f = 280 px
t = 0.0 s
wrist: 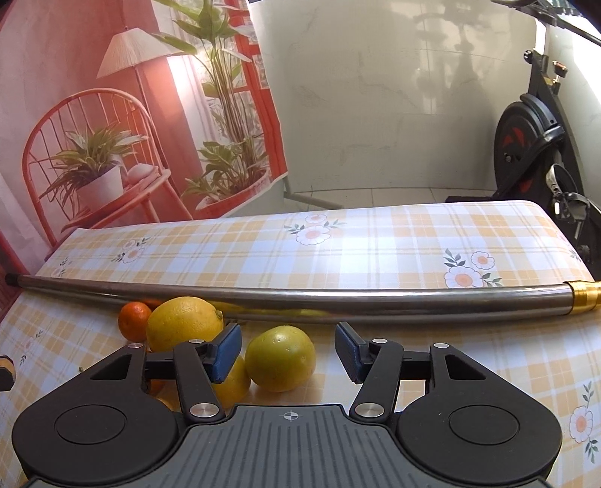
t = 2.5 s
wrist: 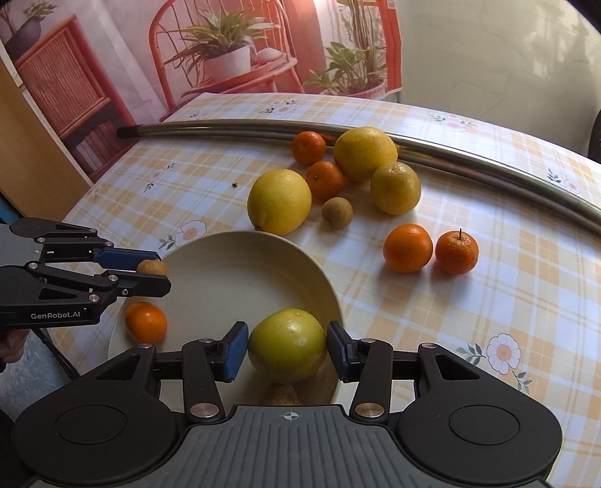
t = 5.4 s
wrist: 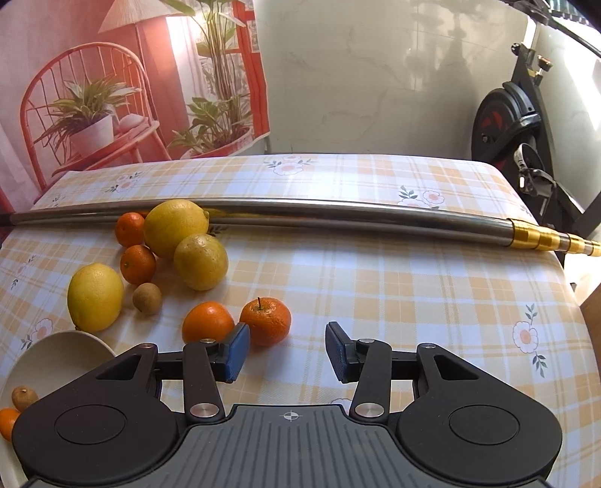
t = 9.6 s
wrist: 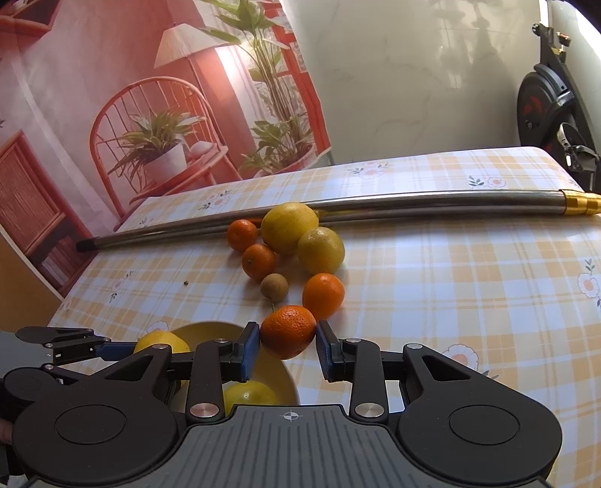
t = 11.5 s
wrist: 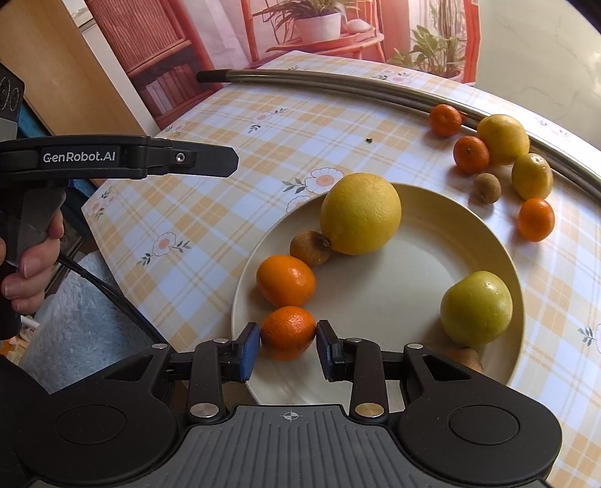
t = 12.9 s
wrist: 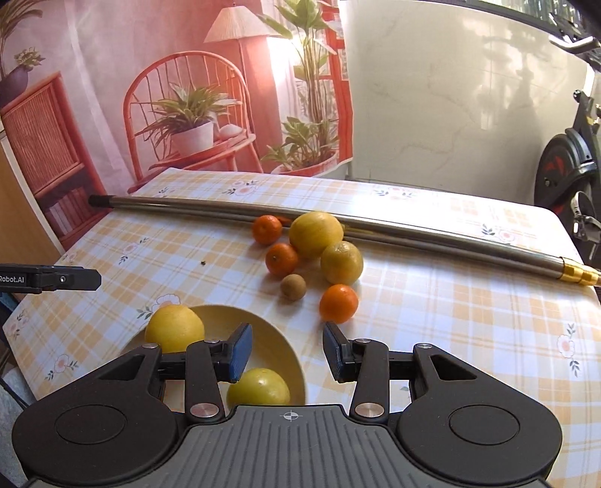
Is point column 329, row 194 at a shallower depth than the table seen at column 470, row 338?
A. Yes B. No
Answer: B
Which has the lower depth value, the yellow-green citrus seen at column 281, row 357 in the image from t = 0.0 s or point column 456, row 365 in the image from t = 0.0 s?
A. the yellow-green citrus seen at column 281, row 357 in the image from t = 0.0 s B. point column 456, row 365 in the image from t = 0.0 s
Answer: B
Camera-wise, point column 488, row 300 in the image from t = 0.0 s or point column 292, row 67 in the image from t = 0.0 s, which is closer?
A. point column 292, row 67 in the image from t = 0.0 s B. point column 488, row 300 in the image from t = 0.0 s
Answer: B
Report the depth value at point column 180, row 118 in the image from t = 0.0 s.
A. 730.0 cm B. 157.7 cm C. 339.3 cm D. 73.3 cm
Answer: D
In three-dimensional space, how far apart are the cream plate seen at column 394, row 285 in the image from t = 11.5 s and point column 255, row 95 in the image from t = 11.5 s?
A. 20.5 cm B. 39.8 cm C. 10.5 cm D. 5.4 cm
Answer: B
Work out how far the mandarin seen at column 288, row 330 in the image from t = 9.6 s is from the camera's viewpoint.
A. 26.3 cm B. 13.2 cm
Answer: B
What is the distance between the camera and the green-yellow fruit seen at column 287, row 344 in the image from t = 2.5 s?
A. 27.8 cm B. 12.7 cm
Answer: B
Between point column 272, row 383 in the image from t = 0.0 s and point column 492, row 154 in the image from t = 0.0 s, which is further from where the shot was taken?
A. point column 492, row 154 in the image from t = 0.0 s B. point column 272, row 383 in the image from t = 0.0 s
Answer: A
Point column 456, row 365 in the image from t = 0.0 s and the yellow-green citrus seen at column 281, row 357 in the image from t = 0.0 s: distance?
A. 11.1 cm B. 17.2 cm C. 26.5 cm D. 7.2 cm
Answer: A
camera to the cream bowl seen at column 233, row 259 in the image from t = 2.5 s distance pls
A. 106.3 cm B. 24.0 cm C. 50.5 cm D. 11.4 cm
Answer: B
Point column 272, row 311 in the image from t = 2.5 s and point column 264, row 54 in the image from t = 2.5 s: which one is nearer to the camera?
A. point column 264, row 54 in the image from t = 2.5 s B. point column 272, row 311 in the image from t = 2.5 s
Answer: B
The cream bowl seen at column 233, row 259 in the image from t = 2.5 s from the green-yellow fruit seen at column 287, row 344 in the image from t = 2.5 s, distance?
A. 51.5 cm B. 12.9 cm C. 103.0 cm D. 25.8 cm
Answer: B
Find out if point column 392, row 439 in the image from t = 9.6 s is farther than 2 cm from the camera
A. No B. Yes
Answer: B
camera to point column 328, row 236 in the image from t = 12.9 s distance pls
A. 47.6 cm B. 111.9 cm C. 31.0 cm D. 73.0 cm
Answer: C
